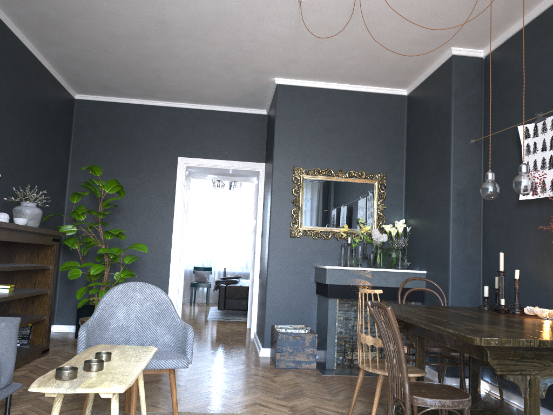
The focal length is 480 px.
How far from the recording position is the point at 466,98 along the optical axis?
4.35m

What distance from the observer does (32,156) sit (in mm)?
4957

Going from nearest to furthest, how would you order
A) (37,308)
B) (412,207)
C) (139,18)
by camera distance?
(139,18), (37,308), (412,207)

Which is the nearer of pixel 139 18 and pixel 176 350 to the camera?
pixel 176 350

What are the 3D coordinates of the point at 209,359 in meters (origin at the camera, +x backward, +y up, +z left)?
(-4.70, -1.42, 0.65)

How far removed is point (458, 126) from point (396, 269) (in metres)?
1.52

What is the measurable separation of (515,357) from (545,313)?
907mm

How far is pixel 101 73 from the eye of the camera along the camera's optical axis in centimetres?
542

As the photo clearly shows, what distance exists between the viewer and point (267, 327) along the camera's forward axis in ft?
16.6

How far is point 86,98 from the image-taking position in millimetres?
6186

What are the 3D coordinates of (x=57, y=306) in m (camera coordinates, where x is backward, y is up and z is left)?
(-5.93, -1.13, 2.71)

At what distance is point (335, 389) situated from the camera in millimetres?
3799

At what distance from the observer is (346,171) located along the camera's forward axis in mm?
5308

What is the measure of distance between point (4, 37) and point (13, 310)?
249 centimetres

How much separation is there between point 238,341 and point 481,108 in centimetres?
372

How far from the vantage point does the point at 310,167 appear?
527 centimetres

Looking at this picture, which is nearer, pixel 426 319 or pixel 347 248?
pixel 426 319

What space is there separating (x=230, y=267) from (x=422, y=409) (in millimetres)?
7686

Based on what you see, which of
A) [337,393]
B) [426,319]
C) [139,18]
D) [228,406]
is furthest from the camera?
[139,18]

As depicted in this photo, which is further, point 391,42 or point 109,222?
point 109,222

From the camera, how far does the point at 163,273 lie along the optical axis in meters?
6.10

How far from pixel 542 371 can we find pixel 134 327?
2254 mm

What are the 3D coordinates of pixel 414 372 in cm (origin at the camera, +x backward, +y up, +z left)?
(-284, -93, -82)
